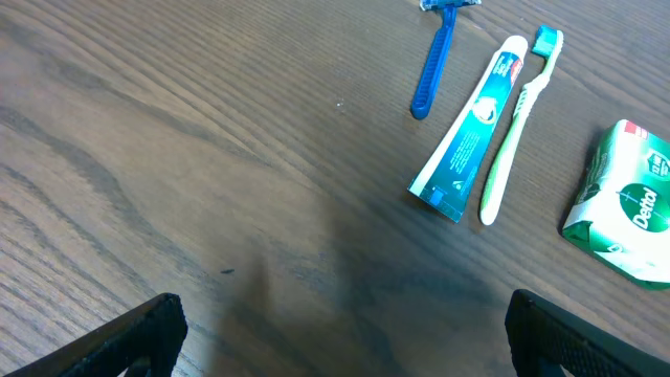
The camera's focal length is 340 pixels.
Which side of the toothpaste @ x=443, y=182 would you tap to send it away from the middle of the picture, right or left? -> left
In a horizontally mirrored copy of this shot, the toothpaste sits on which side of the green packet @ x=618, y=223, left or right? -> right
